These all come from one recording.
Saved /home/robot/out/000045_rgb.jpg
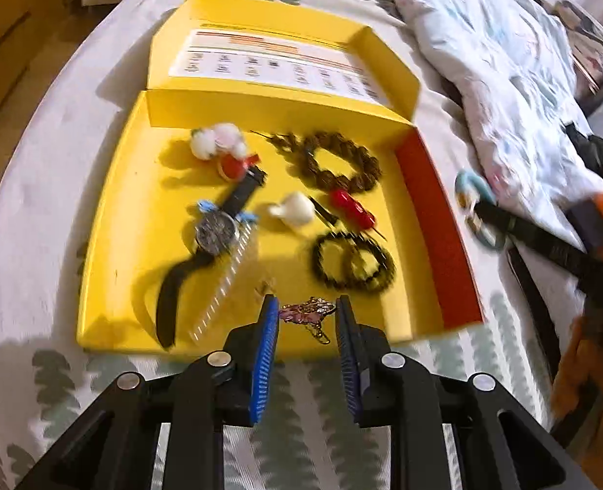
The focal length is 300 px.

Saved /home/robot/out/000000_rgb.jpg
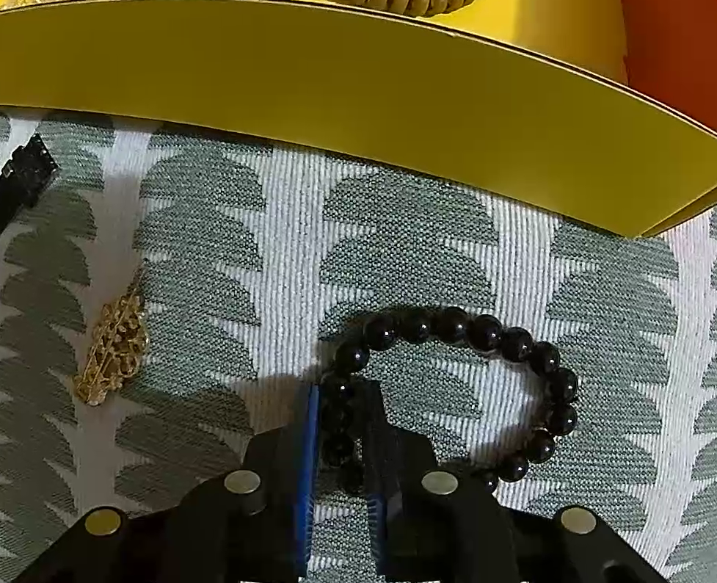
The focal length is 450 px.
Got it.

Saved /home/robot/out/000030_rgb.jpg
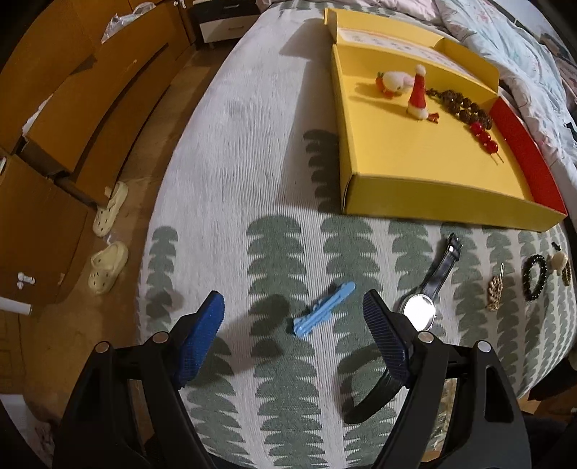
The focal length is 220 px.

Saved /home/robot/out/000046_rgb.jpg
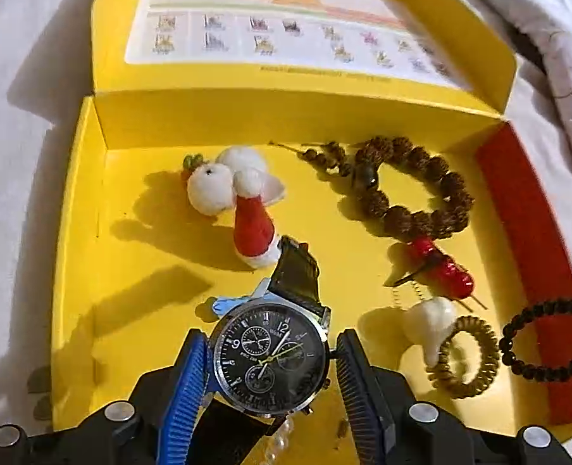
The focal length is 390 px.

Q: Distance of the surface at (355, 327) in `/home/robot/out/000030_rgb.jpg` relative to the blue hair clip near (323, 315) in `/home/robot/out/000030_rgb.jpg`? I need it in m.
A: 0.031 m
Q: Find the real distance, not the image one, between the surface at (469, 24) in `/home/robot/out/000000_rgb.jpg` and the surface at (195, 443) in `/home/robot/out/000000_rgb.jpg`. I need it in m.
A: 0.158 m
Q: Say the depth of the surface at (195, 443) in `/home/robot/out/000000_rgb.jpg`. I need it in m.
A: 0.125 m
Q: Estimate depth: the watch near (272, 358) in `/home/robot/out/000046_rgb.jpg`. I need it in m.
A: 0.112 m
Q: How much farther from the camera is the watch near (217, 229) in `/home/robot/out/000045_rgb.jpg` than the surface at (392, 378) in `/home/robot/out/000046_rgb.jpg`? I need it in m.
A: 0.160 m
